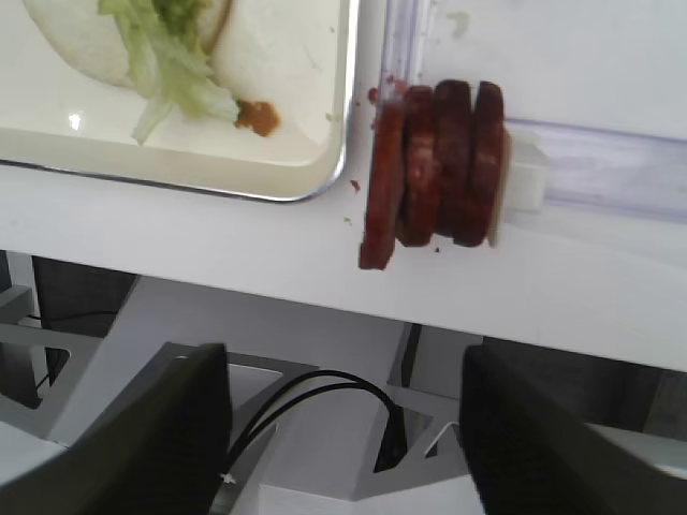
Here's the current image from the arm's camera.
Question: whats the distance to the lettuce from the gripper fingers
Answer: 148 mm.

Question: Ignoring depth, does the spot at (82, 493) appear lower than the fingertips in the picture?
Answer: Yep.

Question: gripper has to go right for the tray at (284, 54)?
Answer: Nope.

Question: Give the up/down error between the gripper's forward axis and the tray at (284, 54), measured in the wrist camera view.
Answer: Up 66 mm.

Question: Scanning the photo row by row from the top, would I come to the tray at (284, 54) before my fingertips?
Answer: Yep.

